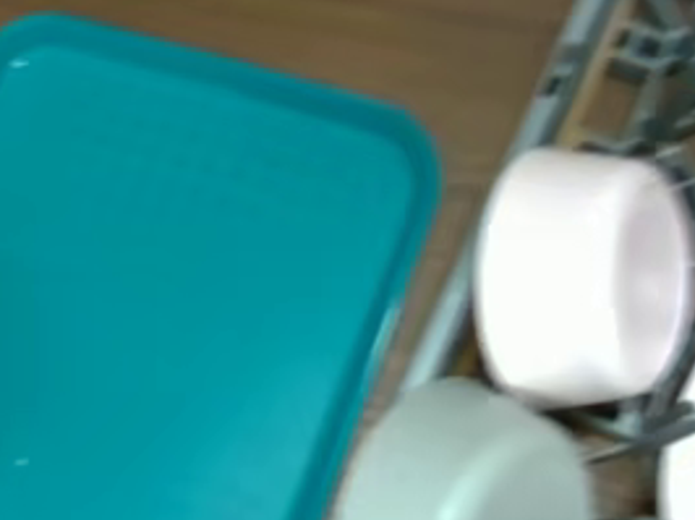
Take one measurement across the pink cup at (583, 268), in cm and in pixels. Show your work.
True size: about 10.3 cm
Edges: (583, 152), (583, 403)
Size in pixels = 403 - 152 = 251 px
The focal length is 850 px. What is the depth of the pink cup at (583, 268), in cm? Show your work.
Depth = focal length * true size / size in pixels = 850 * 10.3 / 251 = 34.9 cm
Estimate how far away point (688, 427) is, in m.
0.39
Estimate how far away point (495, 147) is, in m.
0.48
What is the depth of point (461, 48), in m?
0.49
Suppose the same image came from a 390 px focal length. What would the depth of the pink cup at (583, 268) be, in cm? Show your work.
Depth = focal length * true size / size in pixels = 390 * 10.3 / 251 = 16.0 cm
